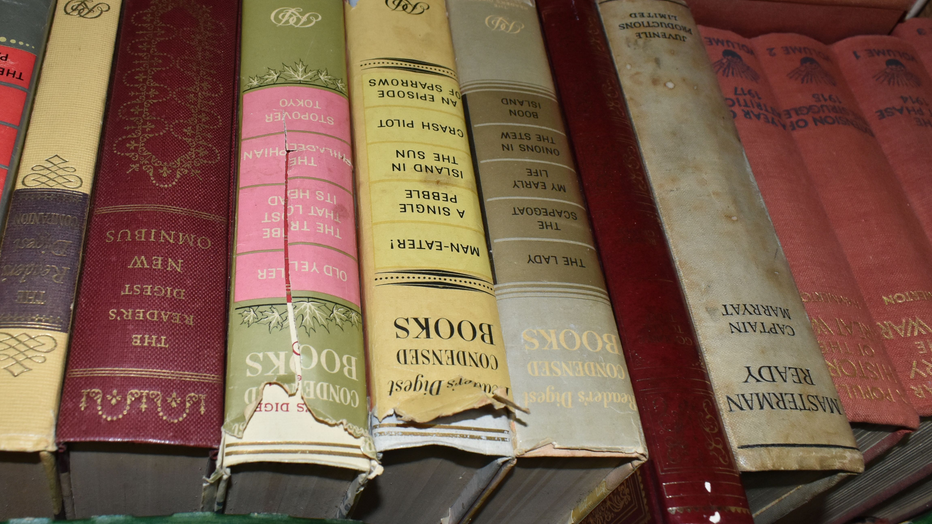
A straight line from the red book with white lettering seen at 809,241 to the brown embossed book cover seen at 644,320 would be 9.1 cm long.
